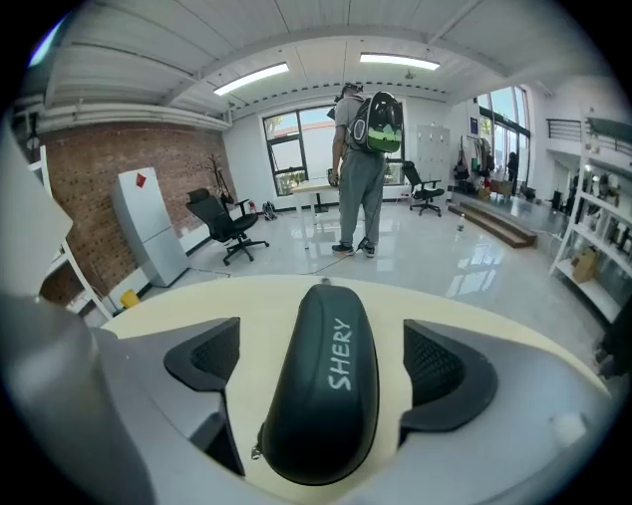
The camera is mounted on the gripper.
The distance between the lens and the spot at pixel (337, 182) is 4 ft.
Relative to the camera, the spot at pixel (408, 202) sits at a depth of 11 ft.
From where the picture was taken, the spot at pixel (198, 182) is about 9 ft away.
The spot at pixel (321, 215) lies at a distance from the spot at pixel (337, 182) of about 6 ft.
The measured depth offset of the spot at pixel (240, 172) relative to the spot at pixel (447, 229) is 6 ft.
